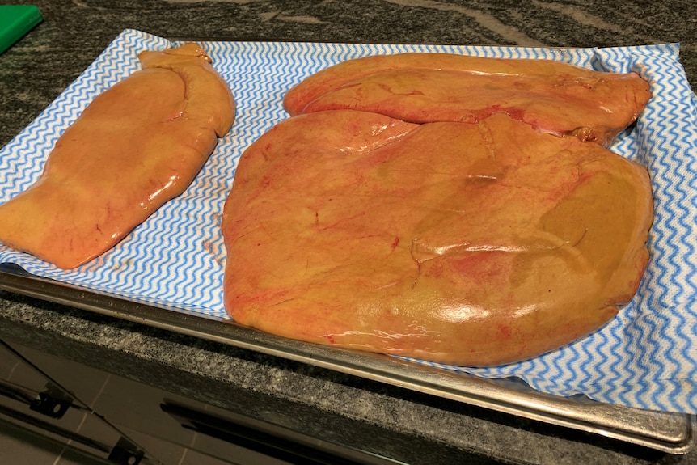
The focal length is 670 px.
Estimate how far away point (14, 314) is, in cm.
59.1
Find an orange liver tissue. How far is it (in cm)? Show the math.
Location: (439, 209)
Opposite edges: (225, 235), (649, 187)
Size in pixels = √((649 - 225)² + (235 - 187)²) = 427 px
True size ≈ 32.0 cm
Distance = focal length × true size / size in pixels = 670 × 32.0 / 427 = 50.2 cm
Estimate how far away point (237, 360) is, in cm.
53.0
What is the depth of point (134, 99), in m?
0.686
